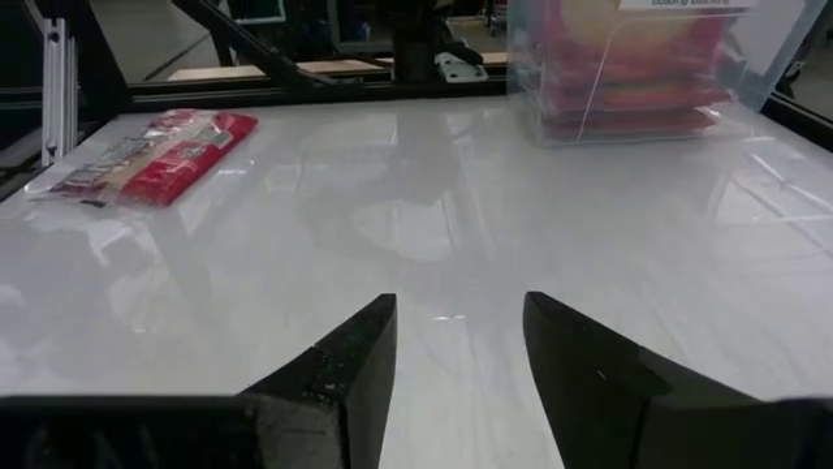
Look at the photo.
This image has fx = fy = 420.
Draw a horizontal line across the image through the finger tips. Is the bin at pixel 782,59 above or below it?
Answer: above
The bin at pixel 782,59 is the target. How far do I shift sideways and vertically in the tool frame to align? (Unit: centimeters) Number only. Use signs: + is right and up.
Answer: [+29.9, +7.1]
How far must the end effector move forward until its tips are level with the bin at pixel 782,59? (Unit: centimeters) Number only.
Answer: 29.0
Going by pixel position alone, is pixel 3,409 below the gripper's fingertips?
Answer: yes
